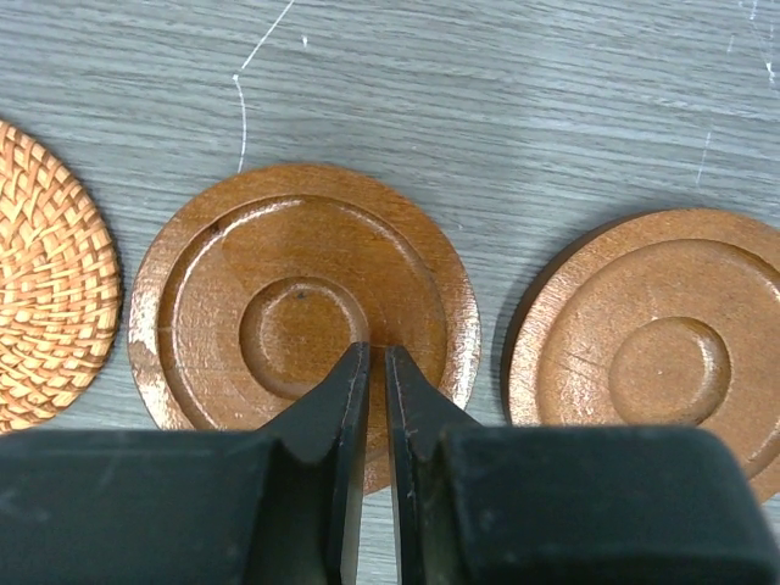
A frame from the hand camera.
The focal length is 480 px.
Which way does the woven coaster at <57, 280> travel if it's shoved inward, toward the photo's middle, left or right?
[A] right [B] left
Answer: [A] right
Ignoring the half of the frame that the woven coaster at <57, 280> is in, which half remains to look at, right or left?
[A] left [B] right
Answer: [B] right
